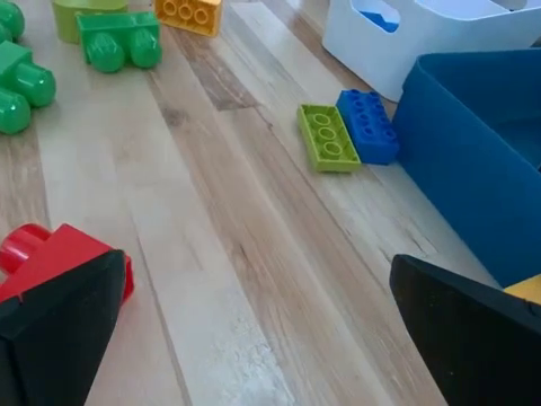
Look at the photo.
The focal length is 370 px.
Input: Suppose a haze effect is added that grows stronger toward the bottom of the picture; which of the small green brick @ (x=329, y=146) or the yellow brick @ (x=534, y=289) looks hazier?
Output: the yellow brick
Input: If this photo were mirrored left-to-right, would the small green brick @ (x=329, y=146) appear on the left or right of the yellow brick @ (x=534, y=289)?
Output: right
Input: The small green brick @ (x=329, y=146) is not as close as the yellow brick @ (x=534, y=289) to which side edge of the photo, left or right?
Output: right
